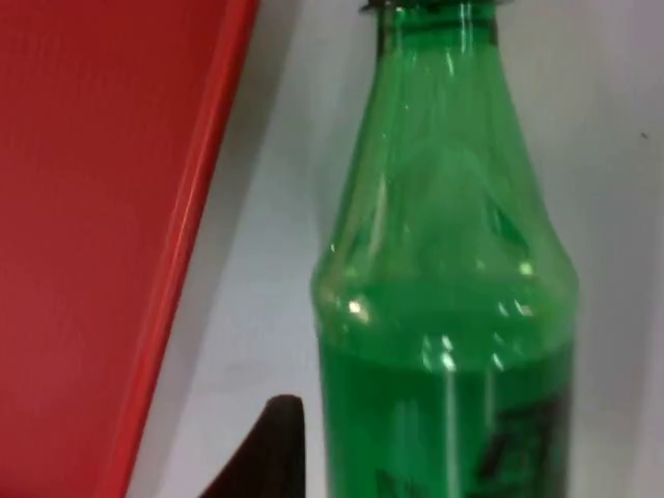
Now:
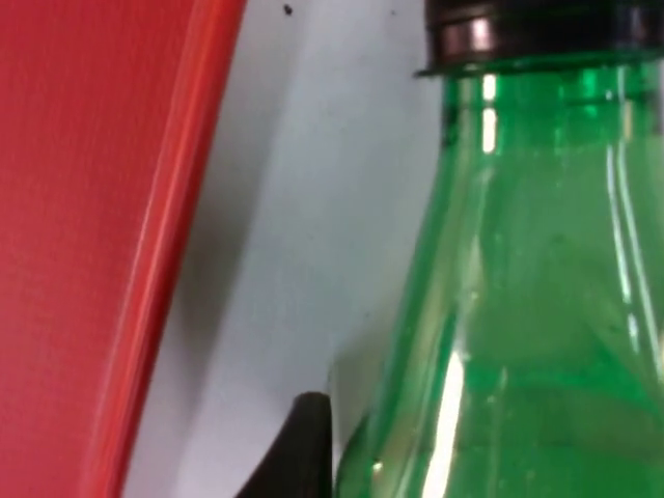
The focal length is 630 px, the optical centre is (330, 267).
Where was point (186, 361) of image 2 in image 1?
[234, 224]
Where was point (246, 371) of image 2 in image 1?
[273, 231]
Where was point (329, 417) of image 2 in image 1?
on the gripper
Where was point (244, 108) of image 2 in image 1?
[275, 53]
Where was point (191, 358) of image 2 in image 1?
[237, 222]
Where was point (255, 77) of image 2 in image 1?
[283, 32]
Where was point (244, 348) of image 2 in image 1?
[272, 215]
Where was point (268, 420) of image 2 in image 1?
[287, 266]
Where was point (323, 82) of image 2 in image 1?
[325, 36]
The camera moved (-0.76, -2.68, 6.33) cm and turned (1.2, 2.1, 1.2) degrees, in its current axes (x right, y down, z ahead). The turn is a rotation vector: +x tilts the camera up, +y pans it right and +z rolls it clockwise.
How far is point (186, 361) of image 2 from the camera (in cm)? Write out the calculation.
Same point in image 1: (234, 224)
Lens distortion: small
Without the rotation = (234, 224) rotated by (-1.2, -2.1, -1.2) degrees = (210, 239)
Parallax in y = 239 - 361 = -122 px
Pixels from centre = 239 - 267 = -28 px
Depth = (focal length · move down - pixels from centre · move ahead) / parallax = (630 · (-2.68) - (-28) · 6.33) / (-122) = (-1688.4 - (-177.24)) / (-122) = -1511.16 / (-122) = 12.4 cm
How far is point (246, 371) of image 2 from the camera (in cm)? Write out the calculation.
Same point in image 1: (273, 231)
Lens distortion: small
Without the rotation = (273, 231) rotated by (-1.2, -2.1, -1.2) degrees = (249, 246)
Parallax in y = 246 - 371 = -125 px
Pixels from centre = 246 - 267 = -21 px
Depth = (focal length · move down - pixels from centre · move ahead) / parallax = (630 · (-2.68) - (-21) · 6.33) / (-125) = (-1688.4 - (-132.93)) / (-125) = -1555.47 / (-125) = 12.4 cm
